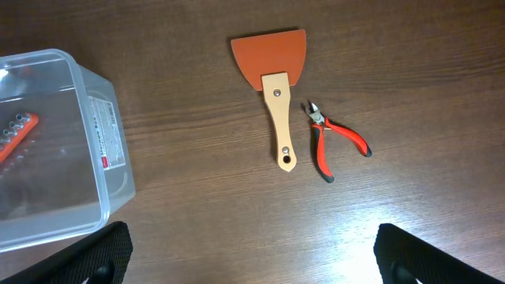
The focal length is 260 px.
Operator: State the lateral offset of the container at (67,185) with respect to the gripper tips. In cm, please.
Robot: 25.4 centimeters left to line up with the container at (67,185).
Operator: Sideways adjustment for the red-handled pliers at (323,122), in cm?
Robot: Approximately 9.8 centimeters right.
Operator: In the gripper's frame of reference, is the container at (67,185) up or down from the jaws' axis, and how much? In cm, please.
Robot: For the arm to point straight at the container at (67,185), its up/down shift in the end effector's frame is 13.0 centimeters down.
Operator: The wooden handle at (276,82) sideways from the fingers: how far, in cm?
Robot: Roughly 3.3 centimeters right.
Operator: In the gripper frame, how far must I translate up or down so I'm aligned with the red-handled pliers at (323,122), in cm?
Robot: In the tool frame, the vertical correction needed to align with the red-handled pliers at (323,122) is 5.0 centimeters down.
